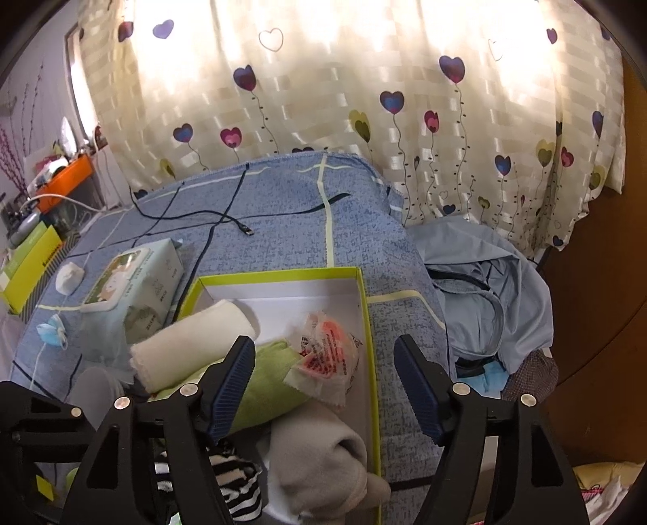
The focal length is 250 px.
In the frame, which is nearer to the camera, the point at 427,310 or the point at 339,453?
the point at 339,453

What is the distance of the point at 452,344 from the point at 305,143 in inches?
20.23

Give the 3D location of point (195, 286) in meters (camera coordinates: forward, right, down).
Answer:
(0.210, -0.118, 0.011)

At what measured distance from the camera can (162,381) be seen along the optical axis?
0.422ft

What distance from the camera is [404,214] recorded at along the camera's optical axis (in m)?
0.544

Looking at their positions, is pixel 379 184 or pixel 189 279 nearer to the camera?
pixel 189 279

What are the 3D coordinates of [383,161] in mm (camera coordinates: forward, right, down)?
(473, 126, -237)

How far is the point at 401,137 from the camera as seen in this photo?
0.419m

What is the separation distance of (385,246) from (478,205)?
46.1cm

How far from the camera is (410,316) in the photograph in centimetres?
19.9

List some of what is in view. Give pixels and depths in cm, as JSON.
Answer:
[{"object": "heart-print curtain", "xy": [324, 101], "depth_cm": 40.9}, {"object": "blue bedspread", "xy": [283, 226], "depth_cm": 31.4}, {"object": "grey sock", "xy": [324, 456], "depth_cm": 8.7}]

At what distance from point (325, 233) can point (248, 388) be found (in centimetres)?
20.0

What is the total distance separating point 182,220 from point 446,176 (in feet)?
1.881

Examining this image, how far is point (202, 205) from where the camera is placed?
39.9 centimetres

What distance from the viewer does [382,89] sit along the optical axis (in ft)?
1.139

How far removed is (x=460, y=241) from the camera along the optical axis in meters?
0.486

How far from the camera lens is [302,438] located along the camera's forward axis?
4.04 inches

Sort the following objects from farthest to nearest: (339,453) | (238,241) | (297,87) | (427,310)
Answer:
(297,87) → (238,241) → (427,310) → (339,453)
